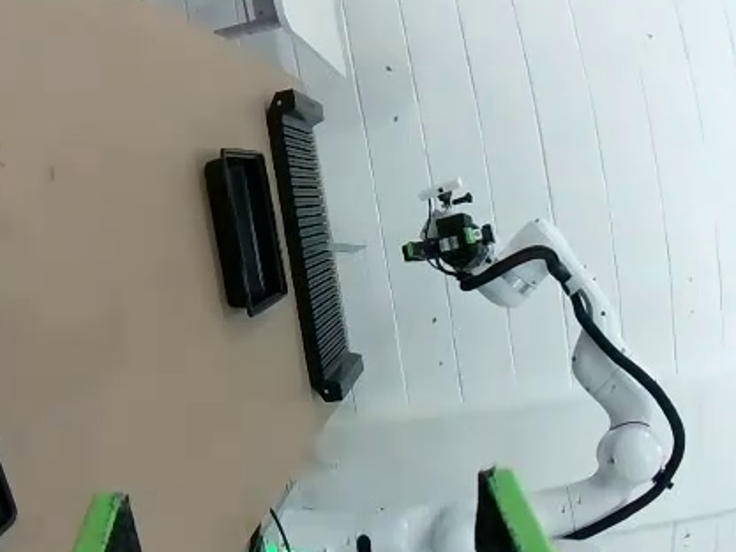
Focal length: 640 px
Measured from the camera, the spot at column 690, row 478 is 2.00 m away.
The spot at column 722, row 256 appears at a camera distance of 1.92 m.
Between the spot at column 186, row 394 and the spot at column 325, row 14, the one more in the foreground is the spot at column 186, row 394.
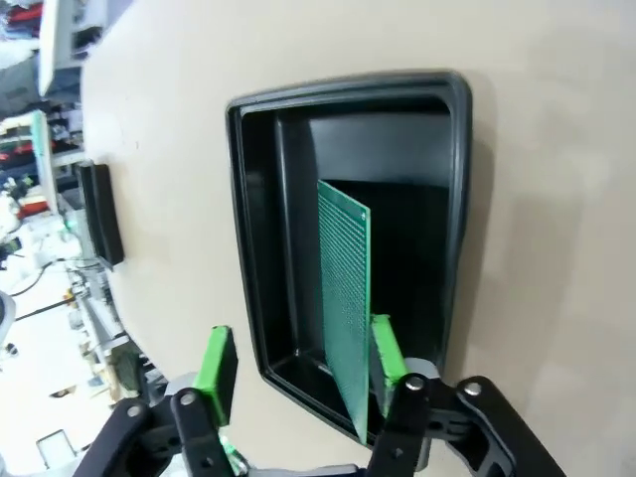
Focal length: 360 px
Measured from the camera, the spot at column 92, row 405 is 1.99 m away.
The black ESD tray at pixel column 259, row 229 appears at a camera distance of 0.21 m.
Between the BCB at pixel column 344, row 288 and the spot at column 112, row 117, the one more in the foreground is the BCB at pixel column 344, row 288.
